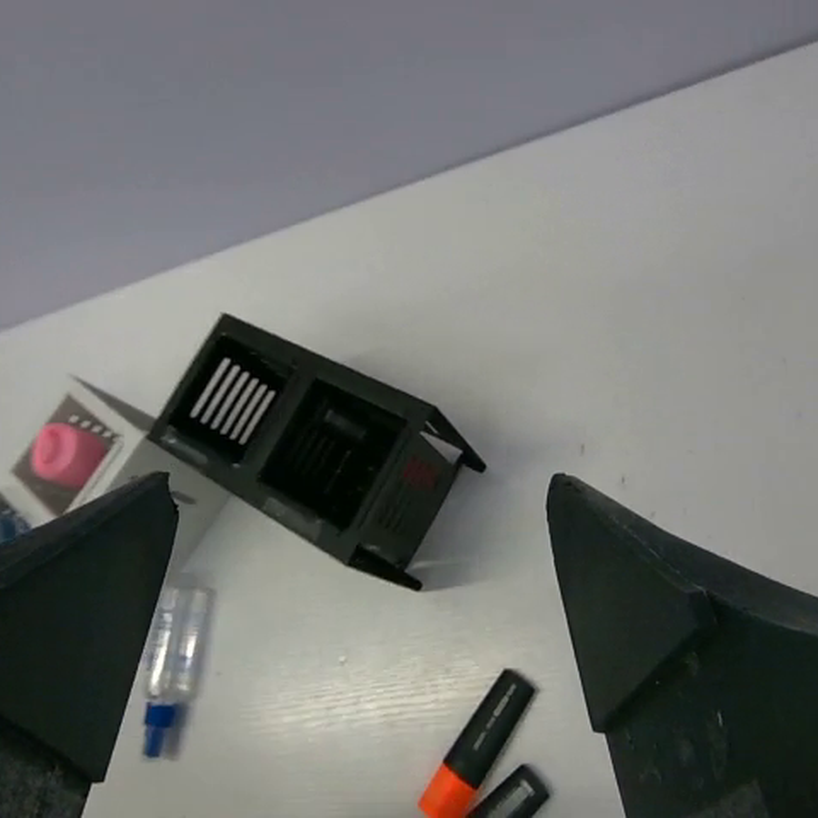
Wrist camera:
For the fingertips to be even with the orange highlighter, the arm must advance 5 mm.
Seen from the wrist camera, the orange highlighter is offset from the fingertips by 51 mm right.
